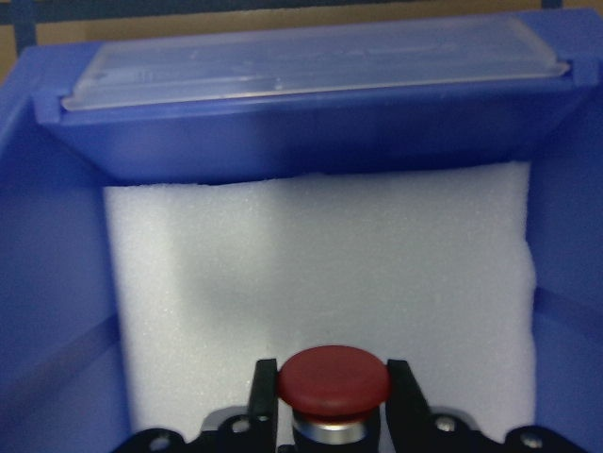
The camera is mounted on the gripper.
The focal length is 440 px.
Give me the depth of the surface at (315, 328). roughly 0.185 meters
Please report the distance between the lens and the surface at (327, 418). roughly 0.127 meters
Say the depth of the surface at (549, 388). roughly 0.174 meters
